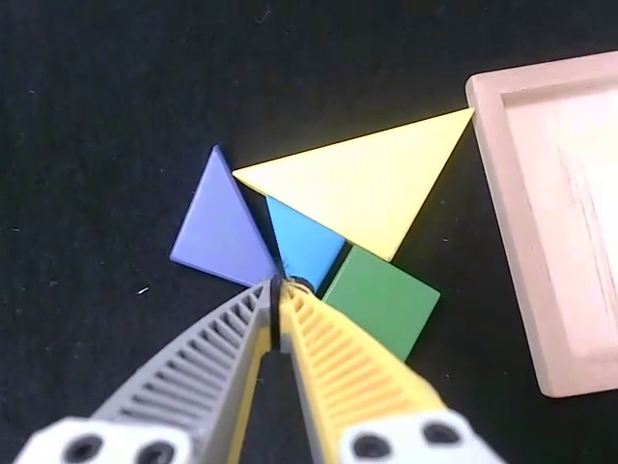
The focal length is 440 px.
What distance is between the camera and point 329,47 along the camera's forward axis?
0.624 feet

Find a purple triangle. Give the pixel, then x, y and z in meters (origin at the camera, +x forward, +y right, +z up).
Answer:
(220, 224), at (0.162, -0.029, 0.001)

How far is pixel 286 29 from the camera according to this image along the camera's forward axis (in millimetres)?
194

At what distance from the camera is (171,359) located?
0.094 meters

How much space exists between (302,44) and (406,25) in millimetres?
45

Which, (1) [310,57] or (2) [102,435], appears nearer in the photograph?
(2) [102,435]

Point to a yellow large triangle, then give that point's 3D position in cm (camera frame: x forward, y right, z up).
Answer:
(367, 179), at (16.4, 2.6, 1.8)

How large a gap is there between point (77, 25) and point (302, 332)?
181 millimetres

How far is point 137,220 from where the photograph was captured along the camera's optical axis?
180 millimetres

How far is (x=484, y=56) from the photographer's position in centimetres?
18.2

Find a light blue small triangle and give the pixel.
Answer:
[301, 246]

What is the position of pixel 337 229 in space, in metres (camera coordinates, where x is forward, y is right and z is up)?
(0.161, 0.014, -0.001)

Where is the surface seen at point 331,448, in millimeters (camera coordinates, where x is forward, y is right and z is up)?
(74, 6, -37)

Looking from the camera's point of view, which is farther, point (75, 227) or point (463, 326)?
point (75, 227)

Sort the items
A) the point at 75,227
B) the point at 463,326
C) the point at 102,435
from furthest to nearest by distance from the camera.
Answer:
the point at 75,227 > the point at 463,326 > the point at 102,435

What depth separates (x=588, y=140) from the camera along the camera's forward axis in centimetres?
16.4

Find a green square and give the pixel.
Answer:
(380, 300)

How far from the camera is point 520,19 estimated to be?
0.184m

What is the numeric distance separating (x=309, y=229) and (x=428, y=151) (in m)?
0.053

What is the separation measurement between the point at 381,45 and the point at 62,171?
0.146 m

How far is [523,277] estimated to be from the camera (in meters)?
0.155
